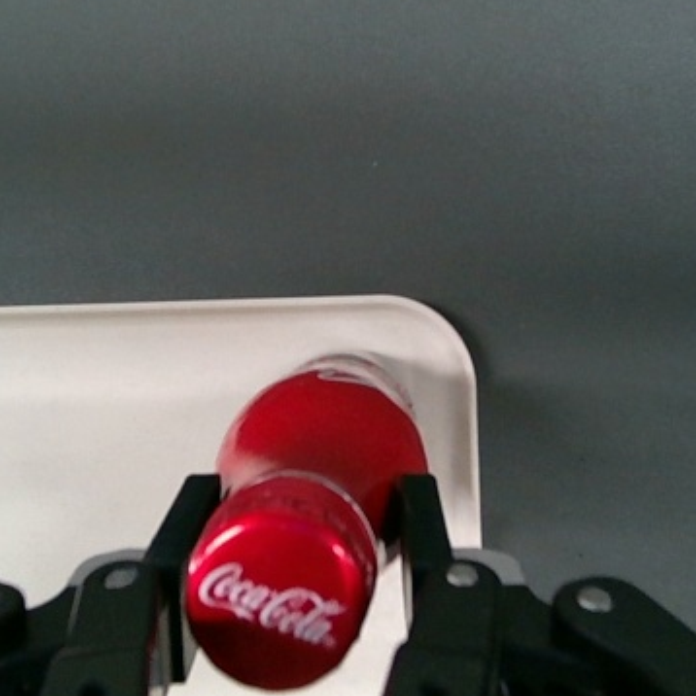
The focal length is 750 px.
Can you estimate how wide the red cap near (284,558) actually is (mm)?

26 mm

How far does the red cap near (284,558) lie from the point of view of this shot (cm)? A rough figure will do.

11 cm

